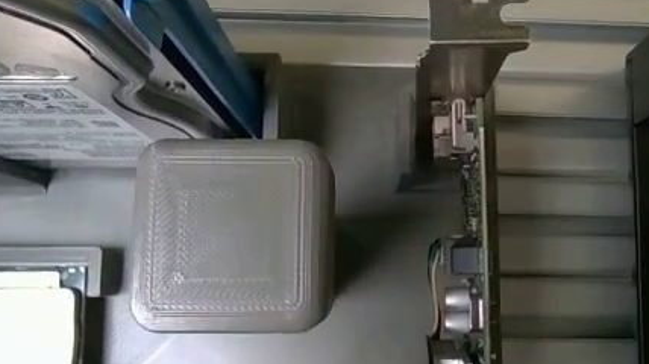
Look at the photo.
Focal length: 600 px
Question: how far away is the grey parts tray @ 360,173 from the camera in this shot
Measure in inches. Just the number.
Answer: 9.1

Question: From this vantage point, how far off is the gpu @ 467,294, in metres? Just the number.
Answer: 0.154

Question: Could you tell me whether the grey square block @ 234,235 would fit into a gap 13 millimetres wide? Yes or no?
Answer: No.

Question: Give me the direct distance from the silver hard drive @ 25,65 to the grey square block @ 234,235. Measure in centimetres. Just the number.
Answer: 7.0

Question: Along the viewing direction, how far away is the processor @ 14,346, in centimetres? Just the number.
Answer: 20.2

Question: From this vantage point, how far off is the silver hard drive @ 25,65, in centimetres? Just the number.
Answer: 11.9

